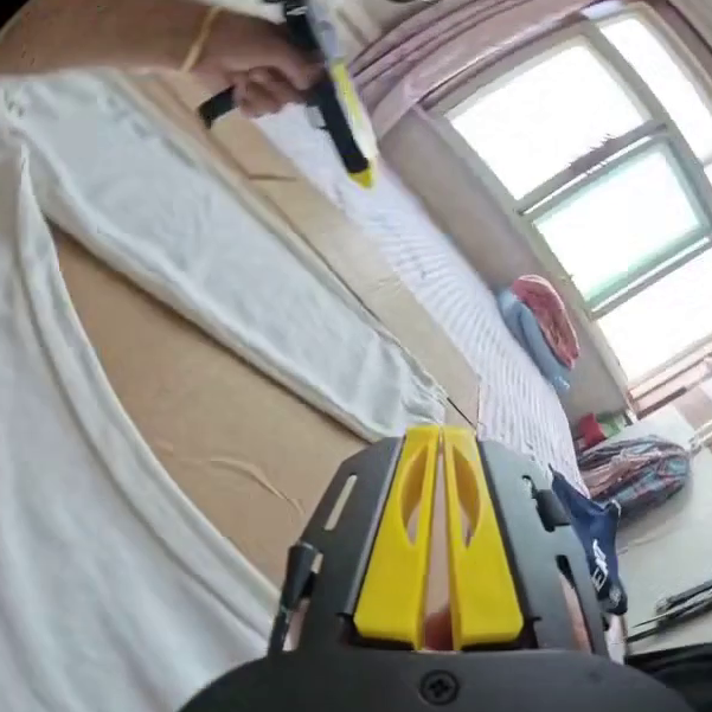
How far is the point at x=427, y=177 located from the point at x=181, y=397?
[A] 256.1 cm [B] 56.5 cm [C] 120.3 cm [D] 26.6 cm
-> [A] 256.1 cm
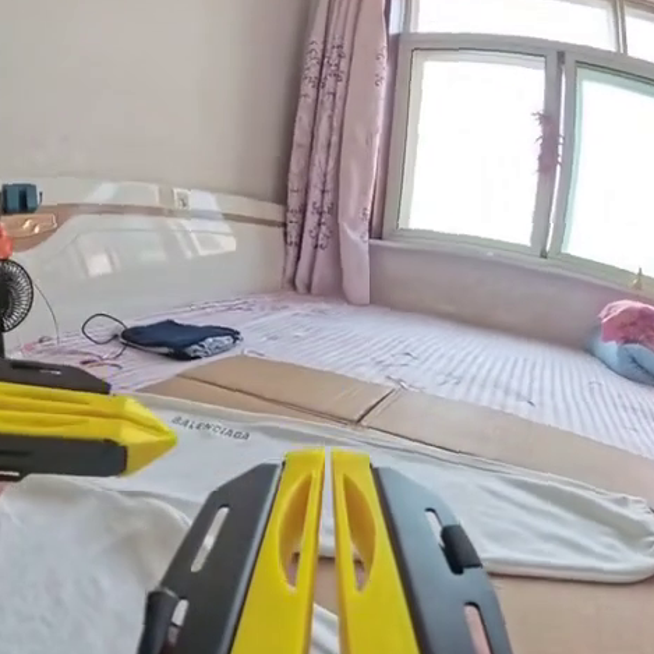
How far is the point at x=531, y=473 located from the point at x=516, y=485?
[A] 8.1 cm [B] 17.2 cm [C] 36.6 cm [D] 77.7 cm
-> [A] 8.1 cm
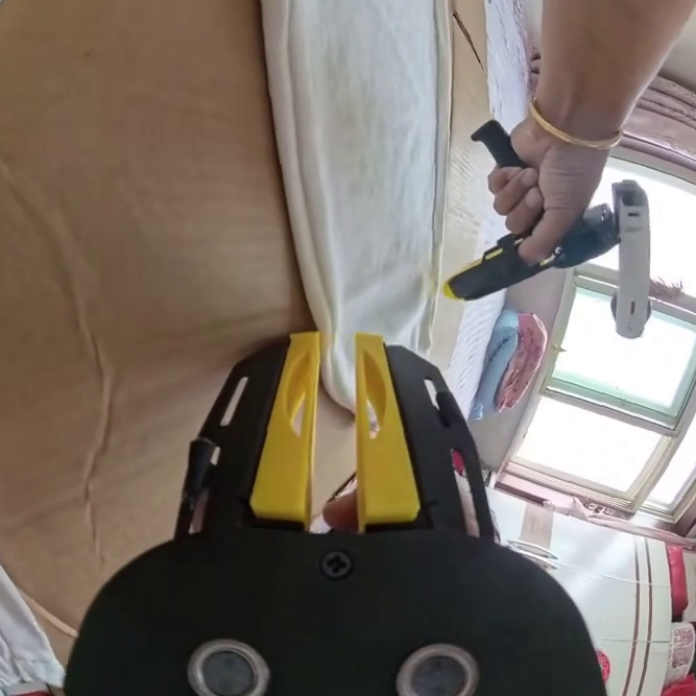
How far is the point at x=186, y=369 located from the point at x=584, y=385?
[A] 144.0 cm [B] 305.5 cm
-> [B] 305.5 cm
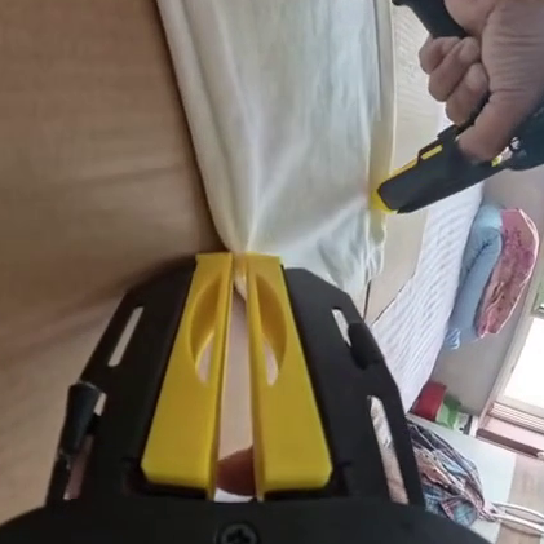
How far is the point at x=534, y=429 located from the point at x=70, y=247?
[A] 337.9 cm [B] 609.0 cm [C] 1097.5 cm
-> [A] 337.9 cm
